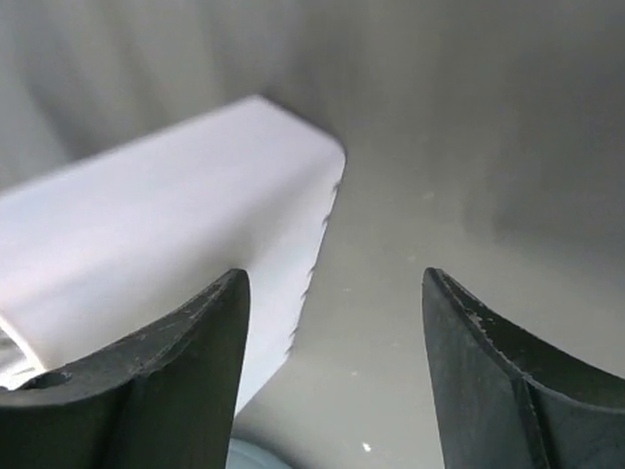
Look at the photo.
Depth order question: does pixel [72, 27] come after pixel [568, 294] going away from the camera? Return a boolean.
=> true
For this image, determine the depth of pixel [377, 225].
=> The range from the camera to pixel [377, 225] is 17.9cm.
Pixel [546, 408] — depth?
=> Pixel [546, 408] sits 6.0cm from the camera.
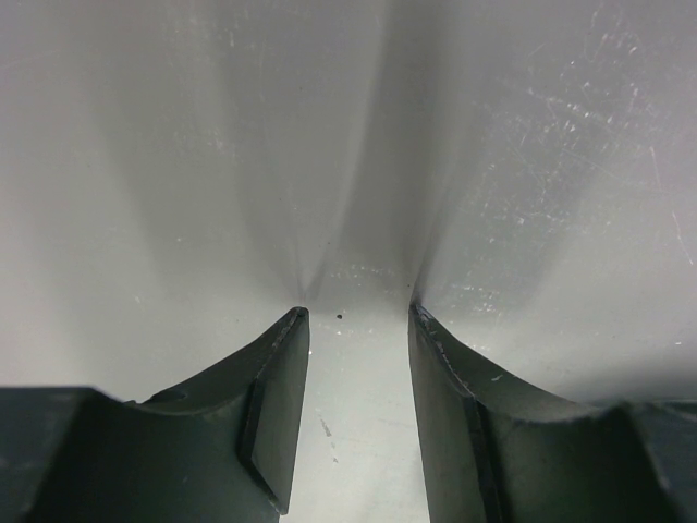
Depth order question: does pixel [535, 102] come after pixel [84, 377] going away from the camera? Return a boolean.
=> false
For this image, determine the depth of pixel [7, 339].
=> The range from the camera to pixel [7, 339] is 19.5cm.
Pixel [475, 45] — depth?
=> Pixel [475, 45] sits 9.2cm from the camera.
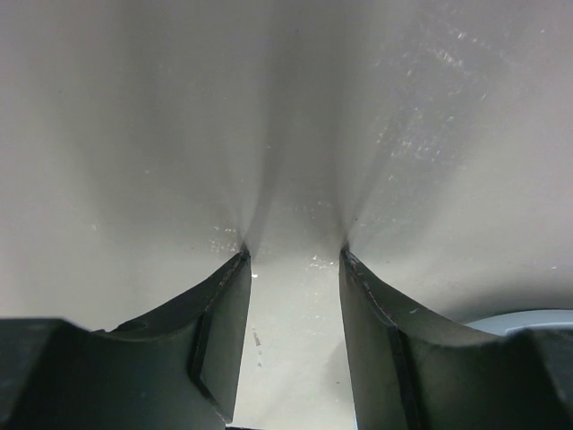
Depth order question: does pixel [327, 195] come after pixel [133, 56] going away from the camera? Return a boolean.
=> true
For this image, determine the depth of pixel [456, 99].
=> The range from the camera to pixel [456, 99] is 10.1cm.
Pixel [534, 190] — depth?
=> Pixel [534, 190] sits 12.3cm from the camera.
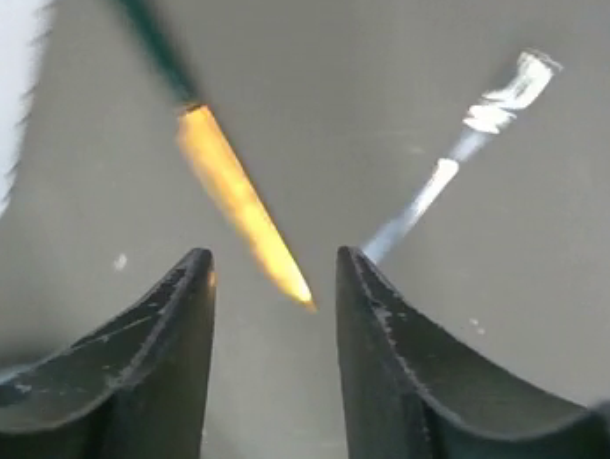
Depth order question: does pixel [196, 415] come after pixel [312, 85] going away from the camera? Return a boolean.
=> false
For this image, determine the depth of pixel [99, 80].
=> The range from the camera to pixel [99, 80] is 32.8cm.
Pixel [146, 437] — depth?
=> Pixel [146, 437] sits 7.6cm from the camera.
